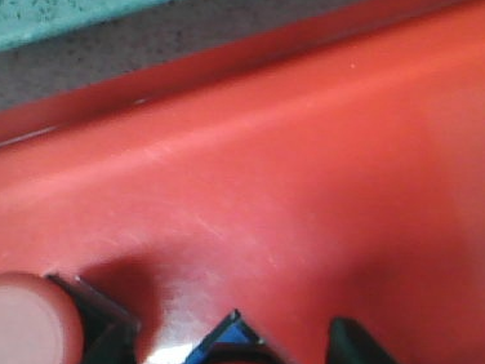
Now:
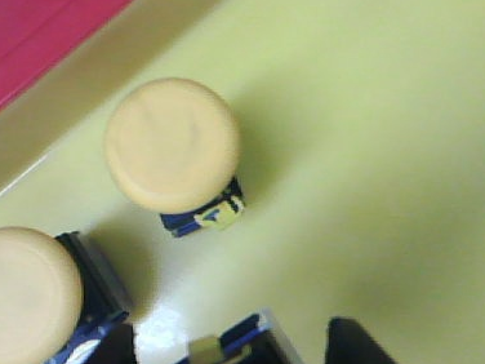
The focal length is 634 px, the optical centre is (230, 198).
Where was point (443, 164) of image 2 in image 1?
out of view
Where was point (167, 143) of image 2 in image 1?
out of view
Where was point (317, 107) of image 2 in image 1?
out of view
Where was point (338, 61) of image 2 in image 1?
out of view
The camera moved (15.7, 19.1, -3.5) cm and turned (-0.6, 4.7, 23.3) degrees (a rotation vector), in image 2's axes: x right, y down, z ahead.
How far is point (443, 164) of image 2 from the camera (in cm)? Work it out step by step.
In image 1: out of view, so can't triangulate
Depth by eye ≈ 24.8 cm
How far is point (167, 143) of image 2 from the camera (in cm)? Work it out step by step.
In image 1: out of view, so can't triangulate
Depth by eye ≈ 17.7 cm
